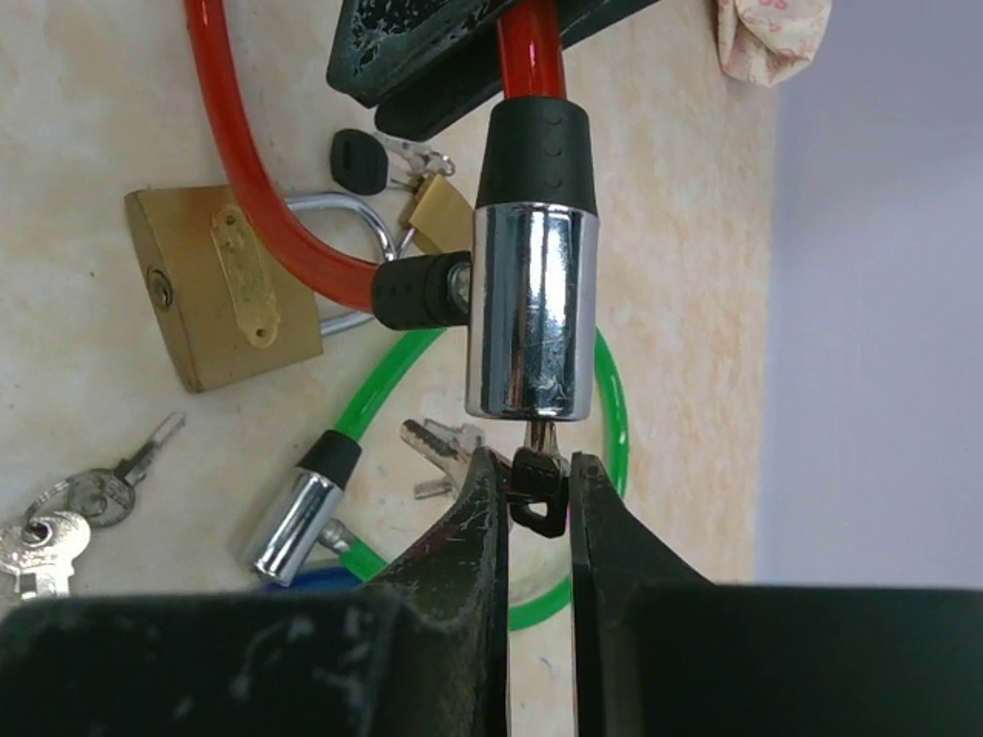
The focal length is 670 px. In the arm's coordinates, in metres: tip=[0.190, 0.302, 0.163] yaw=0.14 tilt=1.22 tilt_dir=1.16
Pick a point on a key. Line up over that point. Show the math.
Key: at (39, 545)
Where the gripper would land: (201, 442)
Error right in the image ≈ -0.047 m
Error up in the image ≈ -0.029 m
Image right, in the arm's axes = (cos(yaw), sin(yaw)) = (cos(0.14), sin(0.14)) = (0.990, 0.140)
Image up, in the arm's axes = (-sin(yaw), cos(yaw)) = (-0.140, 0.990)
Move = error right × image right + error up × image up = -0.047 × (0.990, 0.140) + (-0.029) × (-0.140, 0.990) = (-0.042, -0.035) m
Target = tip + move = (0.190, 0.302) + (-0.042, -0.035) = (0.148, 0.267) m
Distance to move = √((-0.042)² + (-0.035)²) = 0.055 m
Lined up before moving (within 0.02 m)? 0.055 ≥ 0.02, so no
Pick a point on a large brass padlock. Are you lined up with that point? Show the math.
Large brass padlock: at (232, 306)
Where the gripper would land: (201, 442)
Error right in the image ≈ -0.001 m
Error up in the image ≈ 0.047 m
Image right, in the arm's axes = (cos(yaw), sin(yaw)) = (cos(0.14), sin(0.14)) = (0.990, 0.140)
Image up, in the arm's axes = (-sin(yaw), cos(yaw)) = (-0.140, 0.990)
Move = error right × image right + error up × image up = -0.001 × (0.990, 0.140) + 0.047 × (-0.140, 0.990) = (-0.008, 0.046) m
Target = tip + move = (0.190, 0.302) + (-0.008, 0.046) = (0.182, 0.348) m
Distance to move = √((-0.008)² + 0.046²) = 0.047 m
Lined up (within 0.02 m)? 0.047 ≥ 0.02, so no
